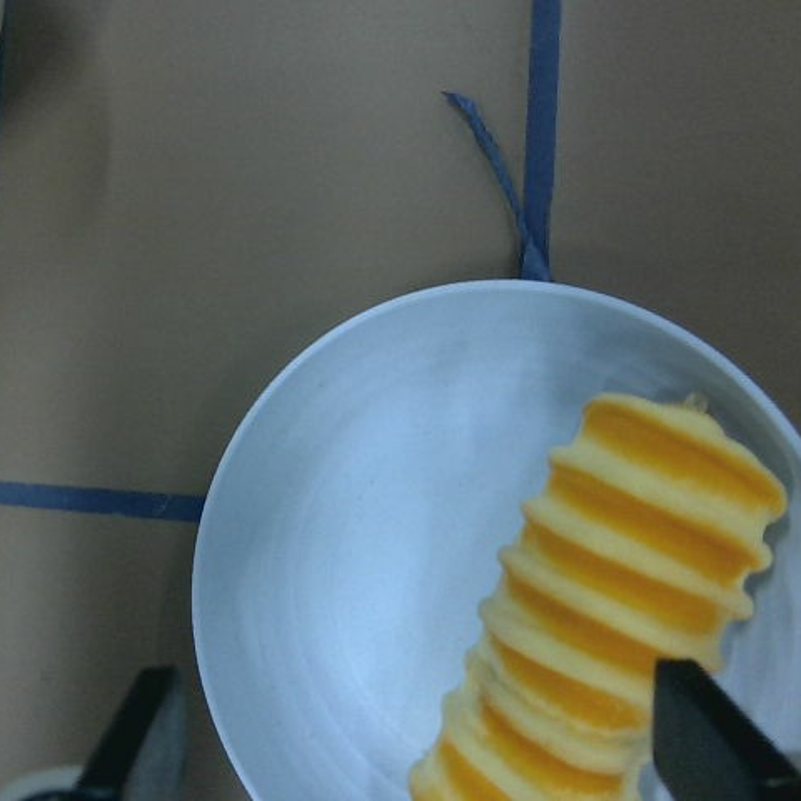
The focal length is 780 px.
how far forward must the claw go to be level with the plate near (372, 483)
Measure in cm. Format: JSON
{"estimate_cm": 11.5}
